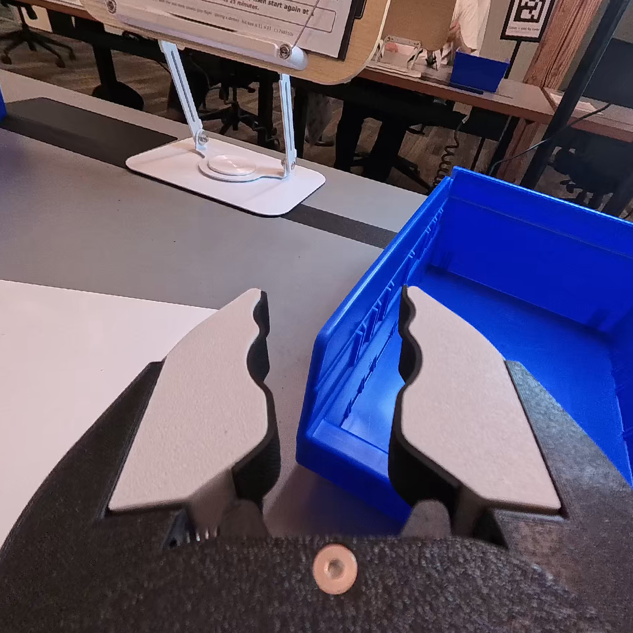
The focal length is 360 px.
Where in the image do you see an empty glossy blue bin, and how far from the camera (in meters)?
(558, 350), 0.310 meters

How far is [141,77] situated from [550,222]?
14.524 feet

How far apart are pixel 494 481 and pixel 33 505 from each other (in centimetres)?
7.9

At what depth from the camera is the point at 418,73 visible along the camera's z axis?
4.824 ft

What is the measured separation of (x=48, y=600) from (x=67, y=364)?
227mm

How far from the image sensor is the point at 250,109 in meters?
3.155

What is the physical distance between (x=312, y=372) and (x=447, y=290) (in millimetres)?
248

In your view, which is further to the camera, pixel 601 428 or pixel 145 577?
pixel 601 428

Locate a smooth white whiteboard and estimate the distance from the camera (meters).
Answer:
[19, 373], 0.234 meters

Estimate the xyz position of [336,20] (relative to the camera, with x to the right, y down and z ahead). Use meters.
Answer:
(0.020, -0.266, 0.325)

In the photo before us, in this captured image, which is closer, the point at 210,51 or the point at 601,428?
the point at 601,428

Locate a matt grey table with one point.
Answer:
(136, 228)

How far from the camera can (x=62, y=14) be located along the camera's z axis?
178.1 centimetres

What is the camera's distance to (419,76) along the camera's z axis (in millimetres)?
1426

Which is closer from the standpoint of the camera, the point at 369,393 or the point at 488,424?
the point at 488,424

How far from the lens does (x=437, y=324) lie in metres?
0.104

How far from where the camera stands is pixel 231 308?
0.114 metres

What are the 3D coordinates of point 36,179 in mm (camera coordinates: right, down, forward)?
(-306, -150, 418)

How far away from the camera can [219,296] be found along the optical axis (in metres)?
0.313

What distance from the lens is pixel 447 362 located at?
0.294 ft
